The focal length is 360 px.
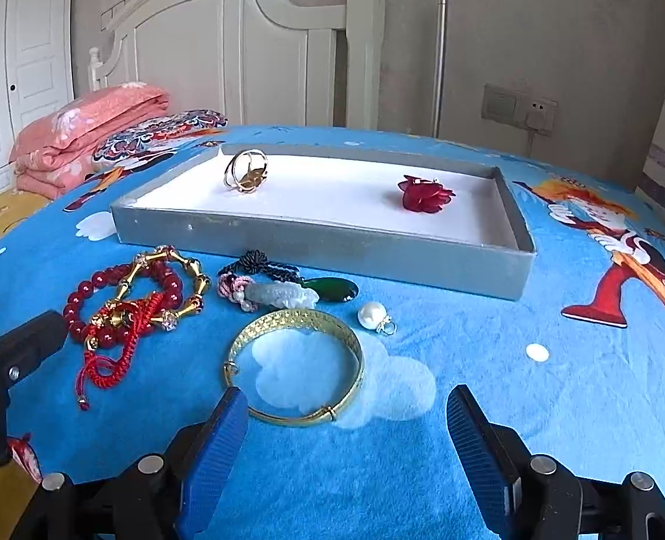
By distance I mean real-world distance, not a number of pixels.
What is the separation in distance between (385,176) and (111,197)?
0.996 ft

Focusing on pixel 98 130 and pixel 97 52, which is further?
pixel 97 52

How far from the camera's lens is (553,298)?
191 millimetres

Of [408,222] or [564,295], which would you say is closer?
[564,295]

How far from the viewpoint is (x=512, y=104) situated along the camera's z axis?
69.8 cm

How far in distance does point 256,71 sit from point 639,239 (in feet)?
3.356

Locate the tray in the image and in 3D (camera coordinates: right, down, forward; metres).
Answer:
(514,254), at (0.094, -0.010, 0.171)

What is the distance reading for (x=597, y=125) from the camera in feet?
1.989

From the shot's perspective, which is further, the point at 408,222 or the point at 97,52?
the point at 97,52

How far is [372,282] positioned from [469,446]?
0.410 feet

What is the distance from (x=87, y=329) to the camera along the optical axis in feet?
0.507

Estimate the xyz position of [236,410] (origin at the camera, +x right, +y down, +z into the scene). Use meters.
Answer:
(-0.030, 0.043, 0.102)

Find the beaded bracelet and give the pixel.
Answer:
(111, 292)

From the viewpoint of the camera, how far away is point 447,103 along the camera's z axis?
0.779m

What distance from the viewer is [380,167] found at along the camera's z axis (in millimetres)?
334

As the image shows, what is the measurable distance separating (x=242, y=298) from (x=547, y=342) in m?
0.158

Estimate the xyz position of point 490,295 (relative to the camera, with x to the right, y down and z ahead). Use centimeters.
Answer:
(8.9, 1.3, 19.0)

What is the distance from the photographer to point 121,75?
49.00 inches

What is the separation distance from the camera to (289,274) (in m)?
0.203
